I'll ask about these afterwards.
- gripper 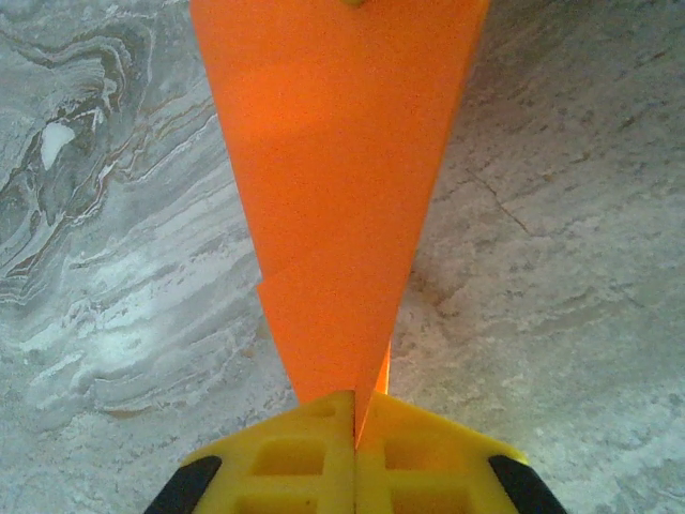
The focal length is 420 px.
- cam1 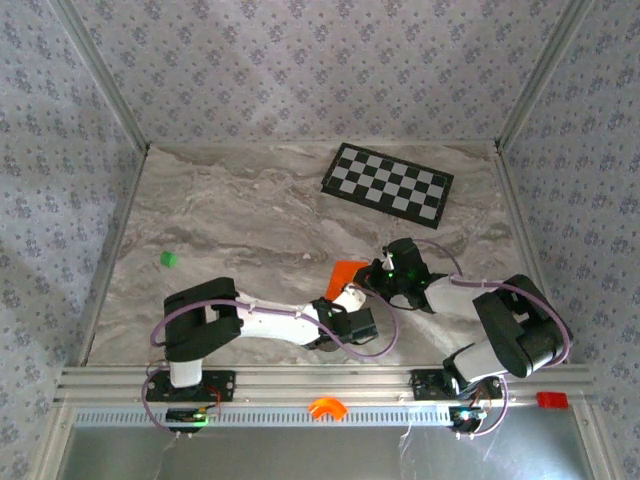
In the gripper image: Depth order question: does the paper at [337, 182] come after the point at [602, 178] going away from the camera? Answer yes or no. Yes.
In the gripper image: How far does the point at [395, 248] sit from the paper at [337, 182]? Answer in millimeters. 24
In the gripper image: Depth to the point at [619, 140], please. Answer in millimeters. 87
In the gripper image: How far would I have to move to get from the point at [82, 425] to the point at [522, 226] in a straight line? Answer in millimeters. 161
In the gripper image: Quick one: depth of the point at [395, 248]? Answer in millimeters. 106
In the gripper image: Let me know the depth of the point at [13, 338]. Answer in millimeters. 172
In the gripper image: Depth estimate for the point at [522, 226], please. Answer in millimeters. 94
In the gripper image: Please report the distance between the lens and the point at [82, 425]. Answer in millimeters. 150
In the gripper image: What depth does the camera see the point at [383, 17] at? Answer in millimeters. 107
